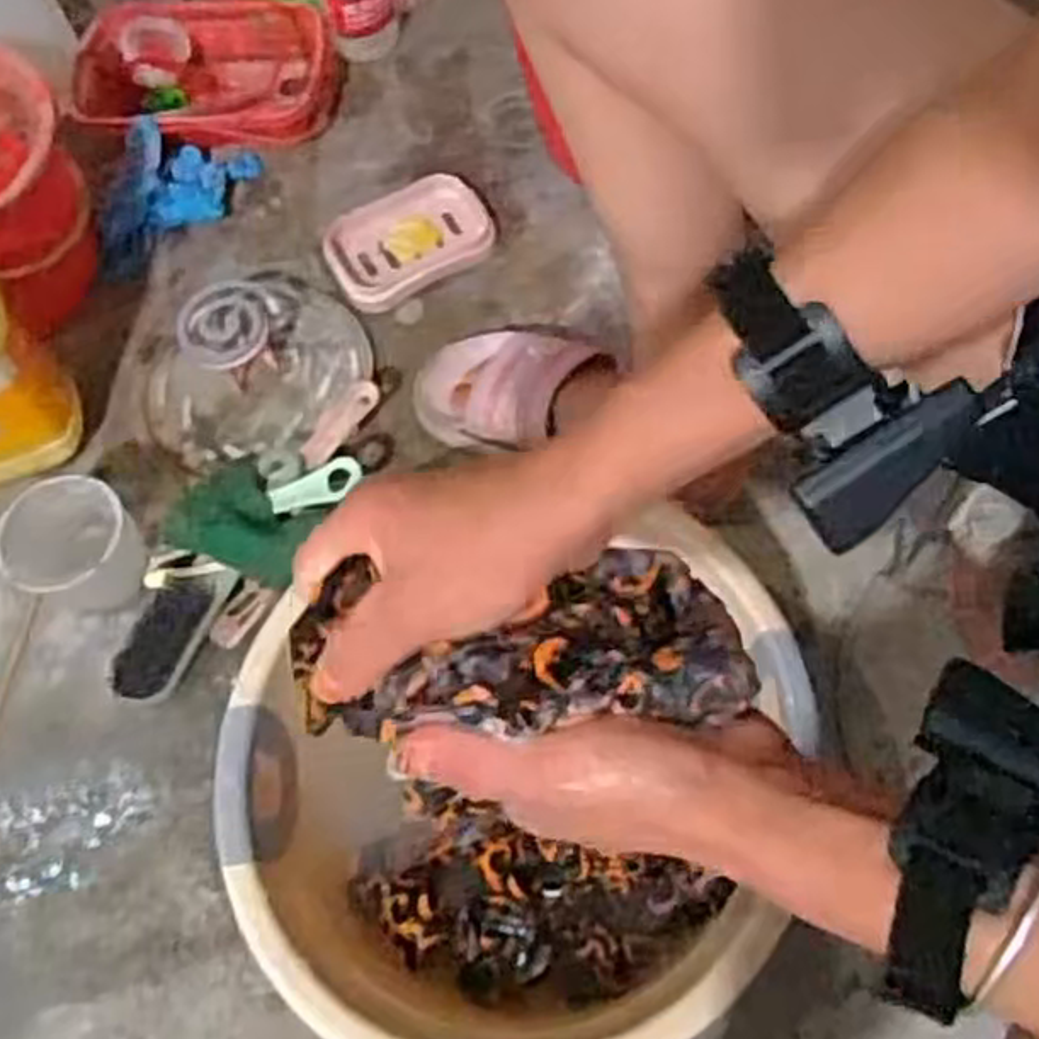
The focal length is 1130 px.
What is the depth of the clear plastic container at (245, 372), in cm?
83.8
